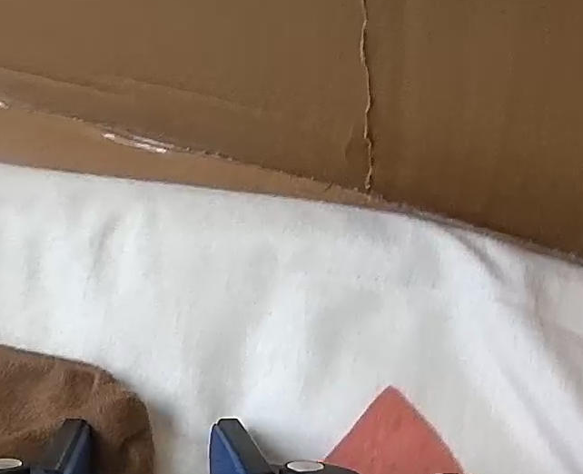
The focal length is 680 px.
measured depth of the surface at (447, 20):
0.144 meters
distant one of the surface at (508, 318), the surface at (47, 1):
the surface at (47, 1)
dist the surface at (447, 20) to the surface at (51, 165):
0.150 meters
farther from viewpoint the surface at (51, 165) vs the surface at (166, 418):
the surface at (51, 165)
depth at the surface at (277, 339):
0.169 meters
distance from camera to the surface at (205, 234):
0.190 meters
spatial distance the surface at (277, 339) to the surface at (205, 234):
0.040 meters
